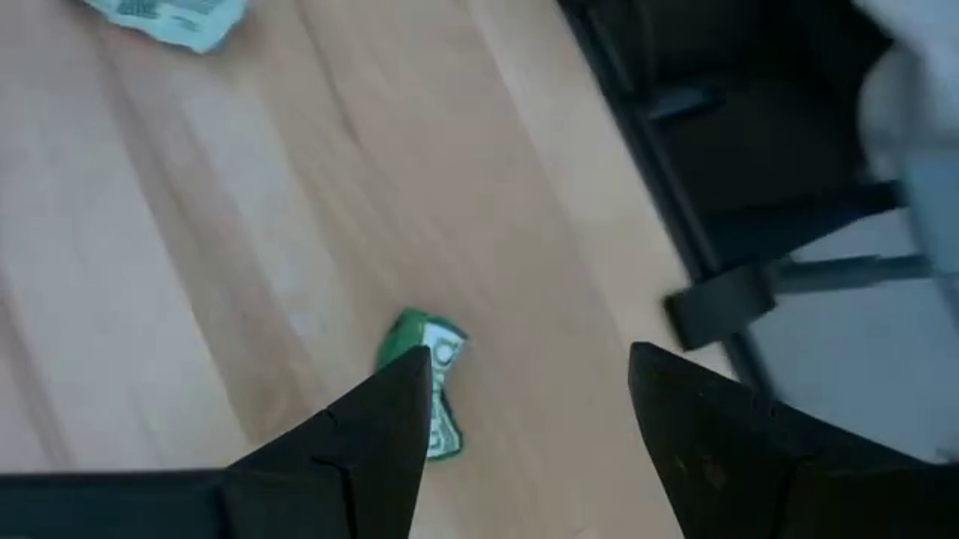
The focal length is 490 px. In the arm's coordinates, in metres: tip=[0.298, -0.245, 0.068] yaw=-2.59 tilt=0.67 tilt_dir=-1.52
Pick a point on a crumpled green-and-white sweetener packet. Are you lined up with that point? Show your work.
Crumpled green-and-white sweetener packet: pixel (442, 349)
Where the gripper would land, going straight down: (448, 370)
Offset right in the picture: about -0.004 m
Offset up in the picture: about 0.006 m
Picture right, in the arm's axes = (cos(yaw), sin(yaw)) = (cos(-2.59), sin(-2.59)) = (-0.852, -0.524)
Picture up, in the arm's axes = (-sin(yaw), cos(yaw)) = (0.524, -0.852)
Move = offset right * picture right + offset up * picture up = -0.004 * (-0.852, -0.524) + 0.006 * (0.524, -0.852) = (0.007, -0.003) m
New position = tip + move = (0.298, -0.245) + (0.007, -0.003) = (0.305, -0.248) m
Length of the move = sqrt(0.007^2 + (-0.003)^2) = 0.008 m
Lined up (within 0.02 m)? 0.008 < 0.02, so yes
